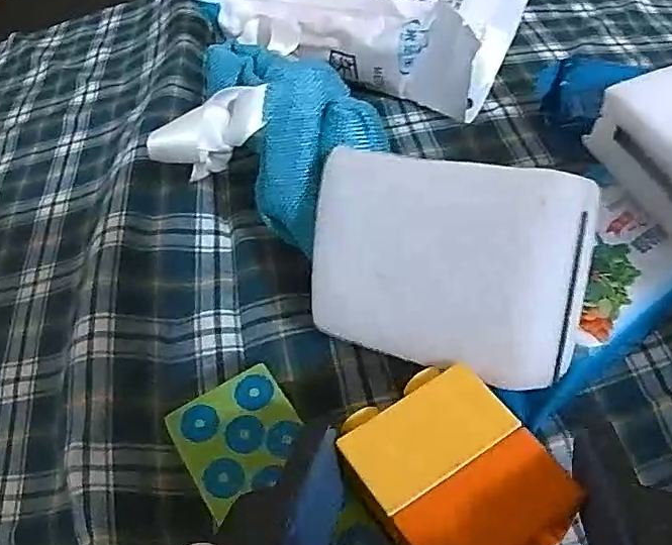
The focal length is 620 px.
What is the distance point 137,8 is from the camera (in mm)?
330

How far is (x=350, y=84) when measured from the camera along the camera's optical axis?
248mm

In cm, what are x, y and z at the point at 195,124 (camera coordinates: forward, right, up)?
(15.0, -3.6, 3.6)

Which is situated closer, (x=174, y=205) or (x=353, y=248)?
(x=353, y=248)

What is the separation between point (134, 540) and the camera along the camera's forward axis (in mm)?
130

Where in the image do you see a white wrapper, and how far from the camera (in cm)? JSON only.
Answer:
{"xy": [399, 30], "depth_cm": 21.5}

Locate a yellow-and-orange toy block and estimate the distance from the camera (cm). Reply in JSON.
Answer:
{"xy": [460, 474], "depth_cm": 10.6}

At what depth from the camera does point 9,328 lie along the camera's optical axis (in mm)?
186

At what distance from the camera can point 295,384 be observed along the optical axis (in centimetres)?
16.1

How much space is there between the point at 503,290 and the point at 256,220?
0.103 metres

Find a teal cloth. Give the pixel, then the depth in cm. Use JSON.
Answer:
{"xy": [298, 132], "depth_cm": 15.1}

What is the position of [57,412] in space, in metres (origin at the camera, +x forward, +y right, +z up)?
(0.163, -0.082, -0.039)

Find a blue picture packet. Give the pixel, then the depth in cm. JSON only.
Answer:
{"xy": [660, 294], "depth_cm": 14.2}

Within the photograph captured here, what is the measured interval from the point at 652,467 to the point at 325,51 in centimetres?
18.3

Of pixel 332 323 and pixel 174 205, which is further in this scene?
pixel 174 205

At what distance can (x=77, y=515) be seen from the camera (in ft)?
0.433

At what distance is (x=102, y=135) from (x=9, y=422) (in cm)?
13.2

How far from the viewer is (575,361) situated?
136mm

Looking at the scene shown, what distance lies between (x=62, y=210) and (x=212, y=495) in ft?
0.456

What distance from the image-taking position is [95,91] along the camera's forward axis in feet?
0.903

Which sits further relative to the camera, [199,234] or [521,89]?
[521,89]
